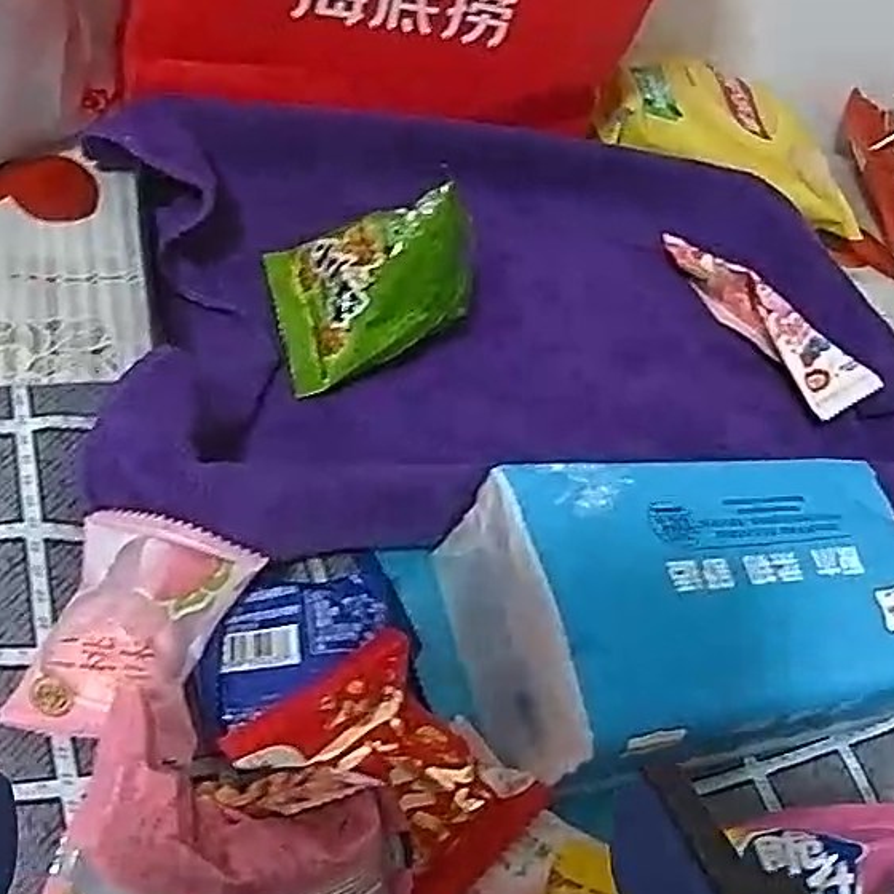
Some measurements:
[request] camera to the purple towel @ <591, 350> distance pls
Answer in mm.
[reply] 386 millimeters
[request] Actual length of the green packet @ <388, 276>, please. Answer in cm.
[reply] 7.4 centimeters
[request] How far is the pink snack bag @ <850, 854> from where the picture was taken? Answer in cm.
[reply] 20.8 centimeters
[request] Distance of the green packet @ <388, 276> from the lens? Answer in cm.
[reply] 32.4 centimeters
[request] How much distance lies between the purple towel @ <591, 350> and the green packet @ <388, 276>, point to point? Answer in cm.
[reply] 10.9 centimeters
